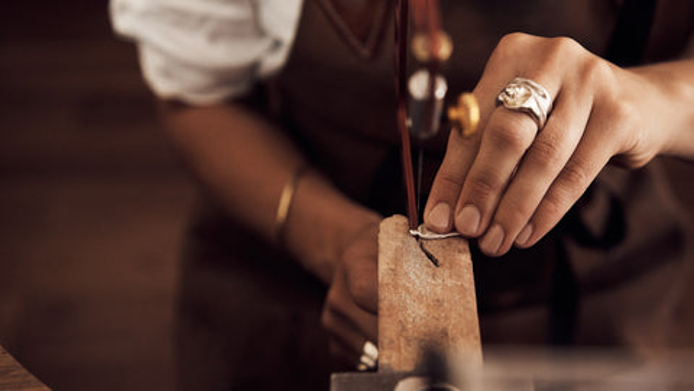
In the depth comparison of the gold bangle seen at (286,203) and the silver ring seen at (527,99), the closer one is the silver ring.
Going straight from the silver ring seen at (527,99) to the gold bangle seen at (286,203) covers 27.5 cm.
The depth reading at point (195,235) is 77.9 cm.
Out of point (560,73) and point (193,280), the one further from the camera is point (193,280).
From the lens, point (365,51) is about 65.2 cm away.
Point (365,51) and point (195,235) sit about 22.5 cm from each other.
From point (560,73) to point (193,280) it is 35.5 cm.
